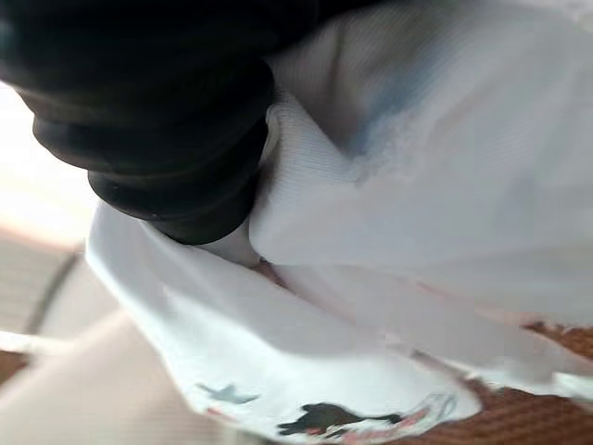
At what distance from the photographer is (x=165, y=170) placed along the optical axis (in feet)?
0.190

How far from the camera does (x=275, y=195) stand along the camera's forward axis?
0.068 meters

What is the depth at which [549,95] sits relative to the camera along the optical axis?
7.1cm

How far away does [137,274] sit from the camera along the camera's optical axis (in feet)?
0.256

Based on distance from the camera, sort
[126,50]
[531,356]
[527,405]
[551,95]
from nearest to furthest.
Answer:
1. [126,50]
2. [551,95]
3. [531,356]
4. [527,405]

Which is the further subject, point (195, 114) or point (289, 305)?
point (289, 305)

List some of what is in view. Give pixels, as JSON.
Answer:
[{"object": "white cloth", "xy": [417, 186]}]

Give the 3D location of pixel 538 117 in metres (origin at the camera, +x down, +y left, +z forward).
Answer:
(-0.030, -0.064, 0.074)

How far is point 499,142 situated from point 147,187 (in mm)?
86

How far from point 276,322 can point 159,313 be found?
0.033m

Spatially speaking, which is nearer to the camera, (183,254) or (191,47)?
(191,47)

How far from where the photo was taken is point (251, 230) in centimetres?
7.7

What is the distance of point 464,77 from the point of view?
0.067 m

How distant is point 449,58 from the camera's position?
66mm

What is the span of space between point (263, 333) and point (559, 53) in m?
0.102

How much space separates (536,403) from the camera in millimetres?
192

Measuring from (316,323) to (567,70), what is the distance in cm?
9.1

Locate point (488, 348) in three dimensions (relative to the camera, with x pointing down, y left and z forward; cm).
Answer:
(4.4, -7.9, 11.4)
